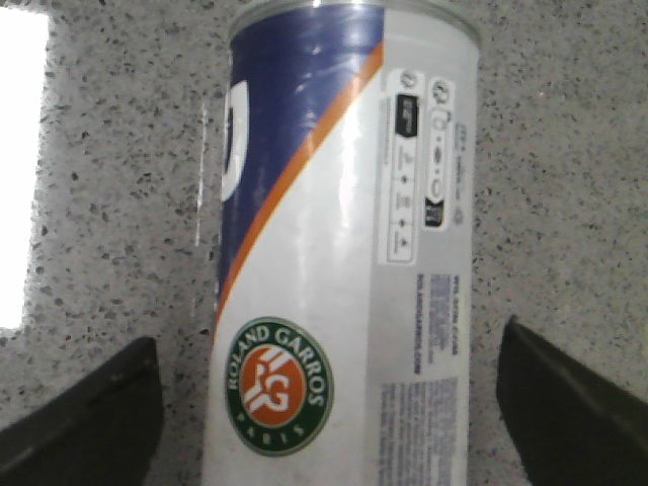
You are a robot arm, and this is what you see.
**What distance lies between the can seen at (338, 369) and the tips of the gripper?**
About 0.6 inches

